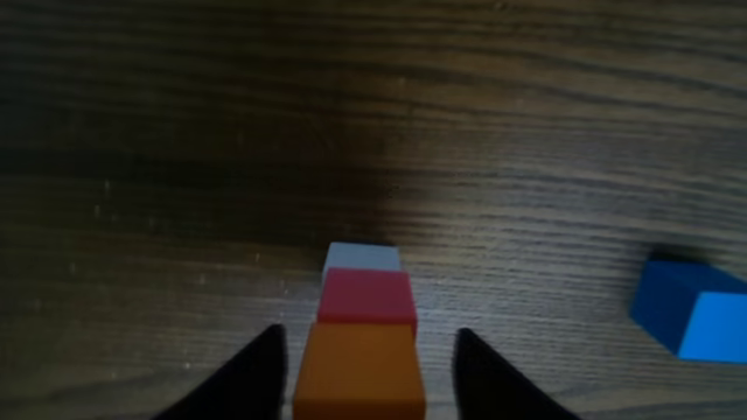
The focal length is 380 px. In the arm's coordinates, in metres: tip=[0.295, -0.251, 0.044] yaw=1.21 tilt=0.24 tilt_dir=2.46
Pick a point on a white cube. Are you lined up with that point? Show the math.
White cube: pixel (361, 257)
Spot straight below the gripper: (364, 269)
Offset right in the picture ≈ -0.001 m
Offset up in the picture ≈ 0.009 m
Picture right, in the arm's axes = (cos(yaw), sin(yaw)) = (cos(1.21), sin(1.21)) = (0.353, 0.936)
Picture up, in the arm's axes = (-sin(yaw), cos(yaw)) = (-0.936, 0.353)
Move = offset right × picture right + offset up × picture up = -0.001 × (0.353, 0.936) + 0.009 × (-0.936, 0.353) = (-0.009, 0.002) m
Goal = tip + move = (0.295, -0.251) + (-0.009, 0.002) = (0.286, -0.249) m
Length of the move = √((-0.009)² + 0.002²) = 0.009 m
Lined up (within 0.02 m)? 0.009 < 0.02, so yes
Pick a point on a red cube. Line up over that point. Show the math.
Red cube: pixel (367, 299)
Spot straight below the gripper: (364, 269)
Offset right in the picture ≈ 0.000 m
Offset up in the picture ≈ 0.011 m (measured in the arm's xy plane; from this camera angle, the point appears below the landing spot)
Picture right, in the arm's axes = (cos(yaw), sin(yaw)) = (cos(1.21), sin(1.21)) = (0.353, 0.936)
Picture up, in the arm's axes = (-sin(yaw), cos(yaw)) = (-0.936, 0.353)
Move = offset right × picture right + offset up × picture up = 0.000 × (0.353, 0.936) + 0.011 × (-0.936, 0.353) = (-0.010, 0.004) m
Goal = tip + move = (0.295, -0.251) + (-0.010, 0.004) = (0.285, -0.247) m
Length of the move = √((-0.010)² + 0.004²) = 0.011 m
Lined up before the move (within 0.02 m)? 0.011 < 0.02, so yes
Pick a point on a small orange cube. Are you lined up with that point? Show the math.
Small orange cube: pixel (357, 372)
Spot straight below the gripper: (364, 269)
Offset right in the picture ≈ -0.002 m
Offset up in the picture ≈ 0.009 m (measured in the arm's xy plane; from this camera angle, the point appears below the landing spot)
Picture right, in the arm's axes = (cos(yaw), sin(yaw)) = (cos(1.21), sin(1.21)) = (0.353, 0.936)
Picture up, in the arm's axes = (-sin(yaw), cos(yaw)) = (-0.936, 0.353)
Move = offset right × picture right + offset up × picture up = -0.002 × (0.353, 0.936) + 0.009 × (-0.936, 0.353) = (-0.009, 0.001) m
Goal = tip + move = (0.295, -0.251) + (-0.009, 0.001) = (0.286, -0.250) m
Length of the move = √((-0.009)² + 0.001²) = 0.009 m
Lined up (within 0.02 m)? 0.009 < 0.02, so yes
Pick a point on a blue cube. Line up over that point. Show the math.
Blue cube: pixel (691, 309)
Spot straight below the gripper: (364, 269)
Offset right in the picture ≈ 0.108 m
Offset up in the picture ≈ -0.004 m
Picture right, in the arm's axes = (cos(yaw), sin(yaw)) = (cos(1.21), sin(1.21)) = (0.353, 0.936)
Picture up, in the arm's axes = (-sin(yaw), cos(yaw)) = (-0.936, 0.353)
Move = offset right × picture right + offset up × picture up = 0.108 × (0.353, 0.936) + (-0.004) × (-0.936, 0.353) = (0.042, 0.100) m
Goal = tip + move = (0.295, -0.251) + (0.042, 0.100) = (0.337, -0.151) m
Length of the move = √(0.042² + 0.100²) = 0.108 m
Lined up before the move (within 0.02 m)? 0.108 ≥ 0.02, so no
